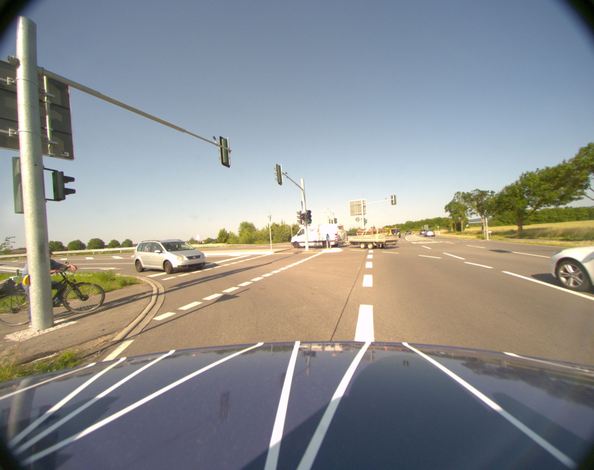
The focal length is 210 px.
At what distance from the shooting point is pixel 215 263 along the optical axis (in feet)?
44.5

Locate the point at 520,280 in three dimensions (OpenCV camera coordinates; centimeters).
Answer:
(648, 124, 608)

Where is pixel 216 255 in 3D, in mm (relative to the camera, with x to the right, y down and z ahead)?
(-7318, 1631, 18744)

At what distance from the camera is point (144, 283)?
28.3 feet

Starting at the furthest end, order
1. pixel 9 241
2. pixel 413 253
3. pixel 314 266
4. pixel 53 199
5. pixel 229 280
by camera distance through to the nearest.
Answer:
pixel 9 241, pixel 413 253, pixel 314 266, pixel 229 280, pixel 53 199

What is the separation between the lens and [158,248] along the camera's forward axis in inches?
425

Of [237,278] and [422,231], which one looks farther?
[422,231]

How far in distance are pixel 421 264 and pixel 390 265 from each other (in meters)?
1.33

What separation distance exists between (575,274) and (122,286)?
12.5 m

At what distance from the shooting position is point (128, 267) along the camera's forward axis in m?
14.8

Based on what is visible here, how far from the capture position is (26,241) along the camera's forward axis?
12.7ft

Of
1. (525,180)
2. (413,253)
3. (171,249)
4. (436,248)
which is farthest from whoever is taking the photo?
(525,180)

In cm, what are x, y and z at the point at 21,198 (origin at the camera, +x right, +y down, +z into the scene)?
(-513, -72, 387)

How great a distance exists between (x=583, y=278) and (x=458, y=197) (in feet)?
220

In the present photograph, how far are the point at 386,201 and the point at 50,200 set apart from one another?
97.6 ft

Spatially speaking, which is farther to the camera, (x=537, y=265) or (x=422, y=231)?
(x=422, y=231)

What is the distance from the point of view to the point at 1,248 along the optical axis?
3721 cm

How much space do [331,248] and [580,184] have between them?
90.2 ft

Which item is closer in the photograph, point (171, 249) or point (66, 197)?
point (66, 197)

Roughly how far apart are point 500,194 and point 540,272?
132 feet

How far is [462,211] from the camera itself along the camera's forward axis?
57194 millimetres

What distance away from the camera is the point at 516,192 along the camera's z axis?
29375 mm

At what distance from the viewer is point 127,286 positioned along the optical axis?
25.2 ft
